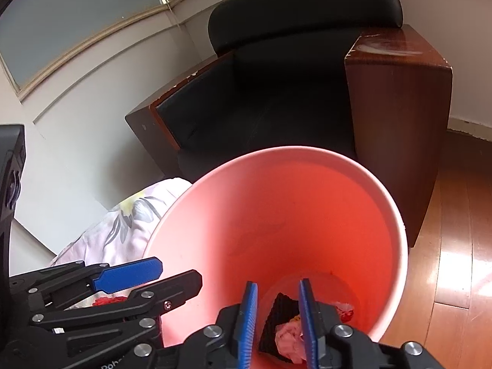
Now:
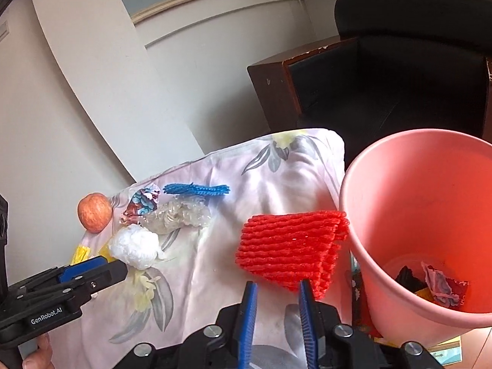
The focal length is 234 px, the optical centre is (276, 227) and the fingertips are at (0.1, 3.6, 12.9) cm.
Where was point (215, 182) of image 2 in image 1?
[88, 262]
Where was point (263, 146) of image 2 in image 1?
[115, 218]
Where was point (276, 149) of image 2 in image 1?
[124, 218]
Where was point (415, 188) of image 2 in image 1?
[255, 218]
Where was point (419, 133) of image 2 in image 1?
[232, 164]
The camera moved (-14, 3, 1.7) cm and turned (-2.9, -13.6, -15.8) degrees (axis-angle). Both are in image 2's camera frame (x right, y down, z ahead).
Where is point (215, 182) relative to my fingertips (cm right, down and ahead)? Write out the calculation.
Same point in image 1: (88, 262)
Lens distortion: too large to triangulate
Estimated depth ~ 32.9 cm
Right of the camera ~ -8.9 cm
Down from the camera ~ -6.5 cm
Offset = (right, down, depth) - fingertips = (-8.9, -6.5, 32.9) - (0.1, 3.6, 12.9) = (-9.0, -10.1, 20.0) cm
Would the fingertips close on that exact spot? no
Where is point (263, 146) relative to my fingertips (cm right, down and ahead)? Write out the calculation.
Same point in image 1: (115, 218)
Lens distortion: too large to triangulate
Estimated depth ~ 33.4 cm
Right of the camera ~ -1.9 cm
Down from the camera ~ -12.0 cm
Offset = (right, down, depth) - fingertips = (-1.9, -12.0, 33.4) - (0.1, 3.6, 12.9) = (-2.0, -15.6, 20.5) cm
Would the fingertips close on that exact spot? no
